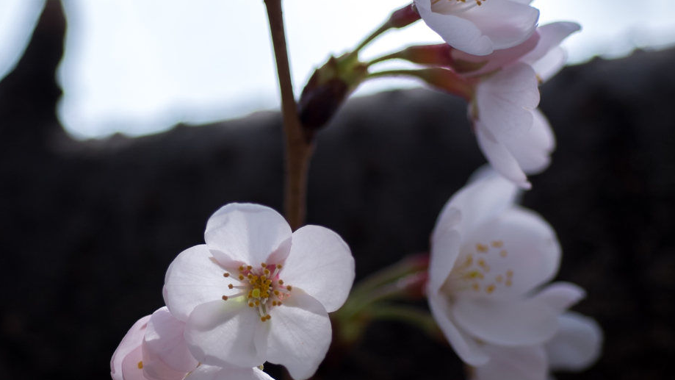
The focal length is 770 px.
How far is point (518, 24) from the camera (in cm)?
14.1
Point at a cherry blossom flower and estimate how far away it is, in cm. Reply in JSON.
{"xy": [260, 290], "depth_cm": 13.8}
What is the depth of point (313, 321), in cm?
12.7
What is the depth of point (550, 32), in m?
0.144
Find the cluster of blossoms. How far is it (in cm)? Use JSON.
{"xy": [230, 346], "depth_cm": 12.5}
